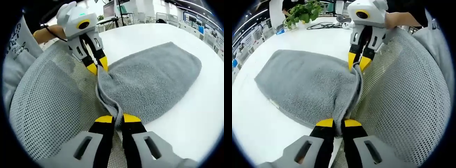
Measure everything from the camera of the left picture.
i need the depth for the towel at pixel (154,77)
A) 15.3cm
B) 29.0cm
A
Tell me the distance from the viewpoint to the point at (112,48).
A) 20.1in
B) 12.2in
B
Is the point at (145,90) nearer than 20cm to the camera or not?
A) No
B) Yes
B
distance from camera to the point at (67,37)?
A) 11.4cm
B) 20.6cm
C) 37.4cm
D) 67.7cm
A
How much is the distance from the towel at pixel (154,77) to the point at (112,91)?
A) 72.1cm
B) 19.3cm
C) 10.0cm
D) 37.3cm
C
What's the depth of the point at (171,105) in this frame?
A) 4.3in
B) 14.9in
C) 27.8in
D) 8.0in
A
